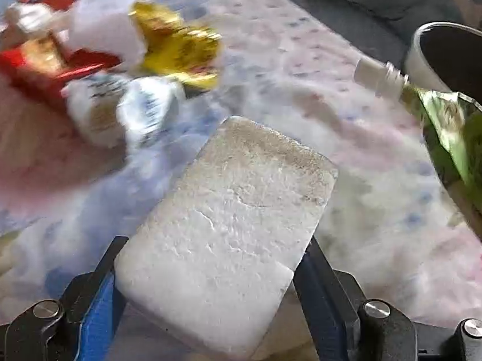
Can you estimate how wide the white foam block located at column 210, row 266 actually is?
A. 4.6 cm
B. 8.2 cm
A.
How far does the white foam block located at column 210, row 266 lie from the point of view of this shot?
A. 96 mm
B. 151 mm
A.
